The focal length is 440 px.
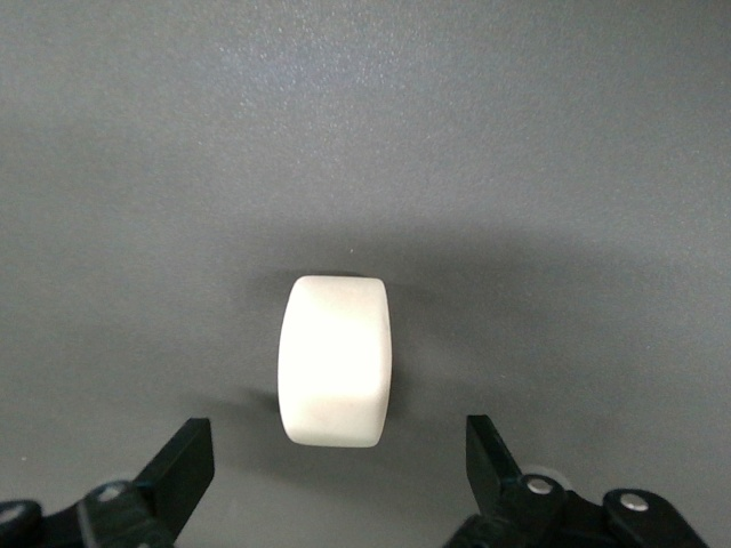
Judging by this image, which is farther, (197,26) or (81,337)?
(81,337)

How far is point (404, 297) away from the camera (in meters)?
0.17

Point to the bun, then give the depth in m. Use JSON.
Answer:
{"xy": [336, 361], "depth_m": 0.133}

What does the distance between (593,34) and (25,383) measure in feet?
0.85

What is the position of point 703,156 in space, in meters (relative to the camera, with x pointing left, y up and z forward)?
(-0.116, 0.042, 0.152)

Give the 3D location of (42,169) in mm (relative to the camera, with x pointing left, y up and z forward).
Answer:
(123, 41, 166)

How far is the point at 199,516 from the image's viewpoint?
19.9cm

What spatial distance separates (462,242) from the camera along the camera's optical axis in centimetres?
16.3

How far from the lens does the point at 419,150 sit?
0.16 meters

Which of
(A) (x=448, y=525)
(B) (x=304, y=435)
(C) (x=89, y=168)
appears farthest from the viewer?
(A) (x=448, y=525)

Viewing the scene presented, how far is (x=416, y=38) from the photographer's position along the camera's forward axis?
0.15m

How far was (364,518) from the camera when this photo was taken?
0.19 meters

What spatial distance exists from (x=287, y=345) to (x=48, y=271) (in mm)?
113

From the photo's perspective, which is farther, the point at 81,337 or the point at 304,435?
the point at 81,337

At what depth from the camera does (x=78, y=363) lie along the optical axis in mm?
184

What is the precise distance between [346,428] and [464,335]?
0.198 feet

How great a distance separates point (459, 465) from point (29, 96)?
21.8 centimetres

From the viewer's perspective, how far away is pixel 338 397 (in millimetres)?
133
